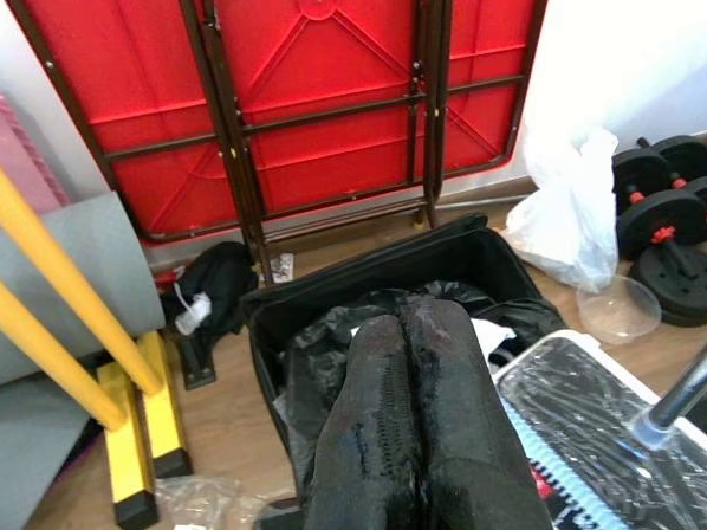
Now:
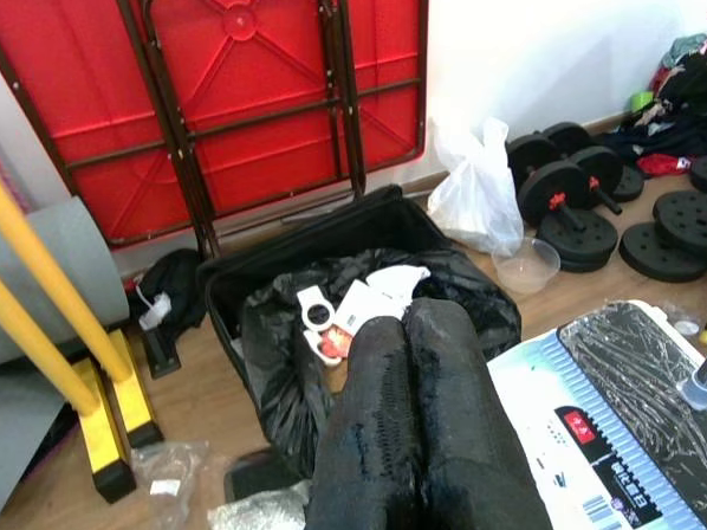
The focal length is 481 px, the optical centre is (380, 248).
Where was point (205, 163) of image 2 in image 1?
[259, 160]
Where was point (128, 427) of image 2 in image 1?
[154, 453]
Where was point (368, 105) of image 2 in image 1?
[455, 104]
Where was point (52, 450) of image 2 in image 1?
[78, 458]
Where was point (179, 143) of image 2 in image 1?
[231, 140]
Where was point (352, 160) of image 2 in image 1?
[429, 166]
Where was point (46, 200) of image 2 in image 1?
[86, 186]
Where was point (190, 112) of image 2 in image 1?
[249, 103]
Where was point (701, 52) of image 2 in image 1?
out of view
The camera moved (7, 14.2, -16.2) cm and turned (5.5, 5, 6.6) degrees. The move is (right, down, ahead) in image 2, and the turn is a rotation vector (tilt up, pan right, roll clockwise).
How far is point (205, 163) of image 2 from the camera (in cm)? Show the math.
Match in image 1: (259, 160)
Lens distortion: small
Without the rotation = (259, 160) rotated by (-5.5, -5, -6.6) degrees = (208, 222)
Parallax in y = 222 - 163 = 59 px
Pixels from centre = 222 - 248 = -26 px
Depth = (focal length · move down - pixels from centre · move ahead) / parallax = (481 · 14.2 - (-26) · (-16.2)) / 59 = (6830.2 - 421.2) / 59 = 6409 / 59 = 108.6 cm
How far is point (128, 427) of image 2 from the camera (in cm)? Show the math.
Match in image 1: (154, 453)
Lens distortion: small
Without the rotation = (154, 453) rotated by (-5.5, -5, -6.6) degrees = (118, 551)
Parallax in y = 551 - 427 = 124 px
Pixels from centre = 551 - 248 = 303 px
Depth = (focal length · move down - pixels from centre · move ahead) / parallax = (481 · 14.2 - 303 · (-16.2)) / 124 = (6830.2 - (-4908.6)) / 124 = 11738.8 / 124 = 94.7 cm
